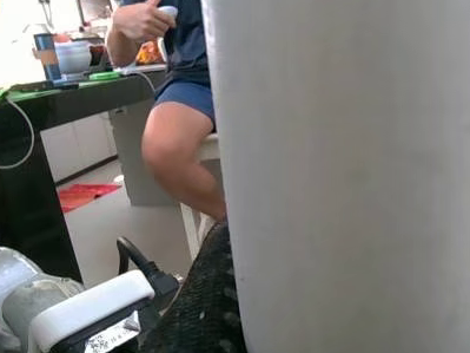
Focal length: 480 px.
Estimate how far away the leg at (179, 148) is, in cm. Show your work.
True span ≈ 22.2 cm
Opposite edges: (172, 101), (188, 204)
Span in the image = √((188 - 172)² + (204 - 101)²) = 104 px
Distance from the camera = focal length × true span / span in the image = 480 × 22.2 / 104 = 102.5 cm
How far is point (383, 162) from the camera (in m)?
0.05
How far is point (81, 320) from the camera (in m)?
0.18
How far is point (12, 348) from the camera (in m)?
0.25
